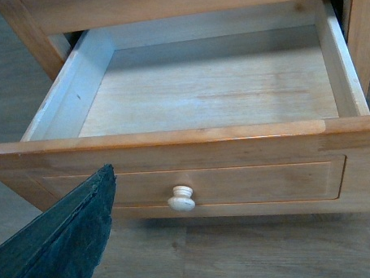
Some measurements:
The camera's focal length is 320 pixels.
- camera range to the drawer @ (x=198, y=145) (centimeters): 25.5
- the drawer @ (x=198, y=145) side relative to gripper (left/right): left
